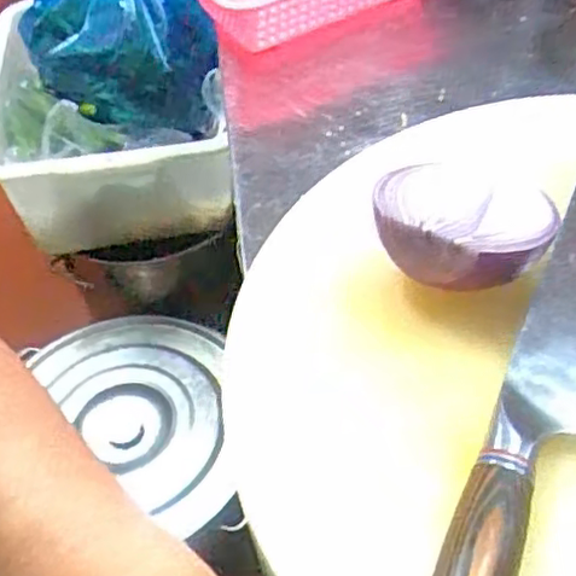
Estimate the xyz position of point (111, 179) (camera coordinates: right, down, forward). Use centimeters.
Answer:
(-25.2, -15.5, 110.7)

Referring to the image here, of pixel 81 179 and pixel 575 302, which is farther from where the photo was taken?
pixel 81 179

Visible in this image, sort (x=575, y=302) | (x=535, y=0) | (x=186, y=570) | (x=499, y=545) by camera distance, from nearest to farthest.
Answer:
(x=186, y=570) → (x=499, y=545) → (x=575, y=302) → (x=535, y=0)

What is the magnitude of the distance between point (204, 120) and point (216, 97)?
46mm

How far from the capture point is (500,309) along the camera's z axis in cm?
41.0

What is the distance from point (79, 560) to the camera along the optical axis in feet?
0.809

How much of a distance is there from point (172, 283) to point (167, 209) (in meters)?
0.185

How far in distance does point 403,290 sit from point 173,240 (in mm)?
828

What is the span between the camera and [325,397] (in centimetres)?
46.5

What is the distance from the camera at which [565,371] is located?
38.0 cm

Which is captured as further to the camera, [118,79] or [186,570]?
[118,79]

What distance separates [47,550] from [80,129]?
933mm

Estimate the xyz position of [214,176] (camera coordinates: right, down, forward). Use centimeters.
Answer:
(-10.4, -15.7, 109.0)

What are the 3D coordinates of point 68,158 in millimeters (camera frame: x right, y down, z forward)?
(-306, -180, 1082)

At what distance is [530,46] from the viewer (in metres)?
0.693

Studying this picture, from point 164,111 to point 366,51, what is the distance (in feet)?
1.731

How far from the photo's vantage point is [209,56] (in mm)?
1143

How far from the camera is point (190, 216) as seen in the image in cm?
117.3

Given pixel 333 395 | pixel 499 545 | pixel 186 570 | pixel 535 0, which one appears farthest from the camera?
pixel 535 0

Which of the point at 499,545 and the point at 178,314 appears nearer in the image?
the point at 499,545

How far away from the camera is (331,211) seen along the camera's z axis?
48.4 cm

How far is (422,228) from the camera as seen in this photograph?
38.9 centimetres

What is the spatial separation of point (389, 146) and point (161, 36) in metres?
0.718
